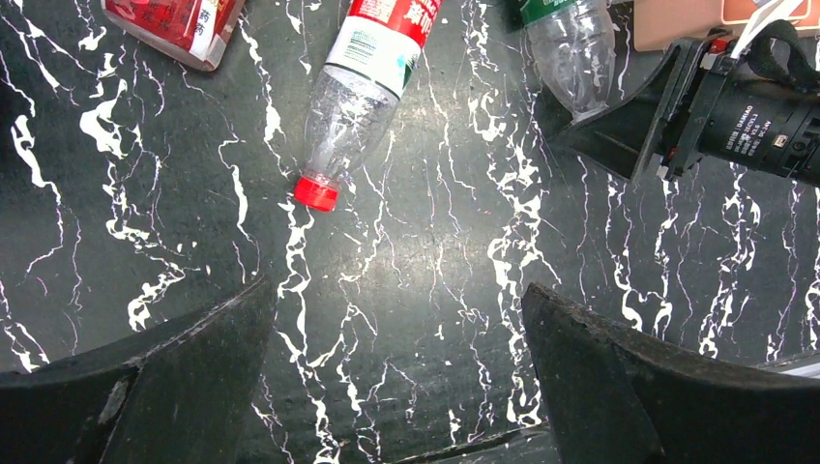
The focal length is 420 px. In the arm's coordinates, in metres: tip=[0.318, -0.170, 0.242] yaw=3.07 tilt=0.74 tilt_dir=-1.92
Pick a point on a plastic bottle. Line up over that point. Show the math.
Plastic bottle: pixel (368, 67)
Where the gripper would land: (341, 214)
Gap right in the image ≈ 0.015 m
Gap up in the image ≈ 0.110 m
Image right, in the arm's axes = (cos(yaw), sin(yaw)) = (cos(3.07), sin(3.07)) = (-0.997, 0.072)
Image up, in the arm's axes = (-sin(yaw), cos(yaw)) = (-0.072, -0.997)
Move = gap right * image right + gap up * image up = 0.015 * (-0.997, 0.072) + 0.110 * (-0.072, -0.997) = (-0.023, -0.109) m
New position = tip + move = (0.318, -0.170) + (-0.023, -0.109) = (0.295, -0.279) m
Length of the move = sqrt((-0.023)^2 + (-0.109)^2) = 0.111 m
Lined up before moving (within 0.02 m)? 0.111 >= 0.02, so no
